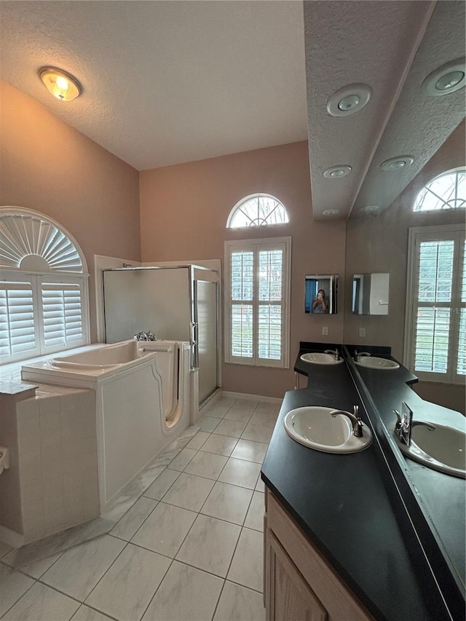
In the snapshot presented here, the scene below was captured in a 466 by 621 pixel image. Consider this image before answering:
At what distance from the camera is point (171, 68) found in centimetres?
198

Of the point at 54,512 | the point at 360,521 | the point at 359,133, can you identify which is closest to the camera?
the point at 360,521

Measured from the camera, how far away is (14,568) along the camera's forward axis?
1.33 metres

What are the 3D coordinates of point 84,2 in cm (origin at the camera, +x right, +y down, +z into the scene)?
(-95, -196, 153)

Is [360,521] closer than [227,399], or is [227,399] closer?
[360,521]

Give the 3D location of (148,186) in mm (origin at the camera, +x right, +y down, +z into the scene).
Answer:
(-1284, -1885, 3639)

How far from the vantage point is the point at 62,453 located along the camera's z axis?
1.52 m

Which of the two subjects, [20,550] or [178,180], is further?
[178,180]

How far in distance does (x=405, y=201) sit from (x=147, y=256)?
3452mm

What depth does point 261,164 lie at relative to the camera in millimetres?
3133

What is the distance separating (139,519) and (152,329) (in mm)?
1790

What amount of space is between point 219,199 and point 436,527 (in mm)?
3498

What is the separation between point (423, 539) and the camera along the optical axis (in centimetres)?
64

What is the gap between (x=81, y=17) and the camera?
1606 millimetres

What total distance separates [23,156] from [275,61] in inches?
93.1

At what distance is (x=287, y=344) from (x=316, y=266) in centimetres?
107

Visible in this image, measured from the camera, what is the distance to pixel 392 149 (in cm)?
122

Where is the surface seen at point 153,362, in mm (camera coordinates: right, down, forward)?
(-717, 465, 2160)

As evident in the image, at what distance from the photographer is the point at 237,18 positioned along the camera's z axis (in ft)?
5.32

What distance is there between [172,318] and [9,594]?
7.02 ft

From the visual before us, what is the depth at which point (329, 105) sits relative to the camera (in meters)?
1.08

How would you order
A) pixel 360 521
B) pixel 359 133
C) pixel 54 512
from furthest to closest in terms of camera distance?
pixel 54 512 > pixel 359 133 > pixel 360 521

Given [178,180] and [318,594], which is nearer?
[318,594]
